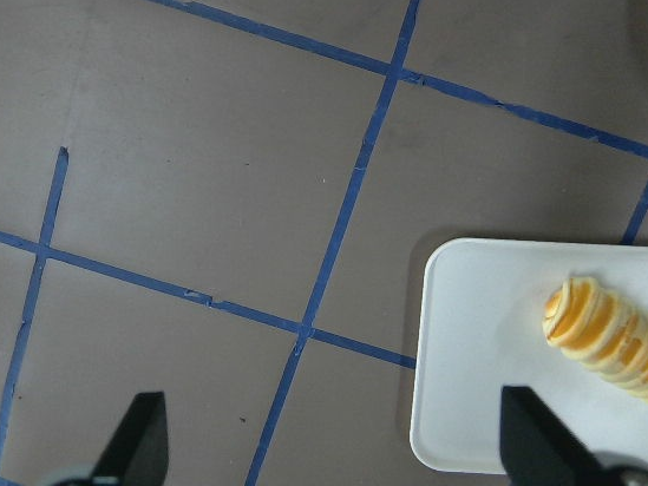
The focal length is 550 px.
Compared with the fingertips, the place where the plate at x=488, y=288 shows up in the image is higher.
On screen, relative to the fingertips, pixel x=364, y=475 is lower.
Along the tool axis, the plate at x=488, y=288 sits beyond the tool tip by 310 millimetres.
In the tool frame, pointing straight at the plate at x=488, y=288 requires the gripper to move down.
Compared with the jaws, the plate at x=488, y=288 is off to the right.
